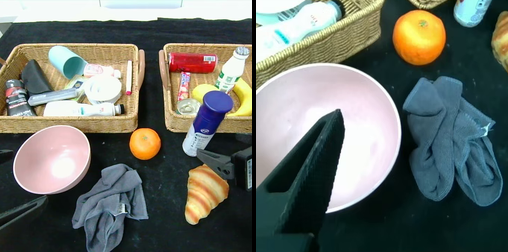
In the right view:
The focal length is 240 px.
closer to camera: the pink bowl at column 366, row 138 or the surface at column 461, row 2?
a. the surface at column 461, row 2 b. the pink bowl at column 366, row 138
b
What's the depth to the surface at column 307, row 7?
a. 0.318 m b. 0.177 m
a
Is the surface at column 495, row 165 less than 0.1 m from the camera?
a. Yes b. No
b
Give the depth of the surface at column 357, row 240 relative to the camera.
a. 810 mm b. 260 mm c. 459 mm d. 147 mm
b
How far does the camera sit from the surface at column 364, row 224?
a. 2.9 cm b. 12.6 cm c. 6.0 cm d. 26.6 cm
d
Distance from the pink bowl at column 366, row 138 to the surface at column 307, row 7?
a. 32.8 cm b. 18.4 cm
b
